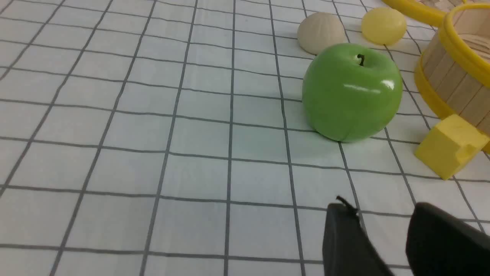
Seen from the camera, does the green apple appear closer or farther than the off-white bun?
closer
The green apple narrower than 10 cm? True or false?
true
Direction in the image for moving the green apple to the off-white bun? Answer up or down.
up
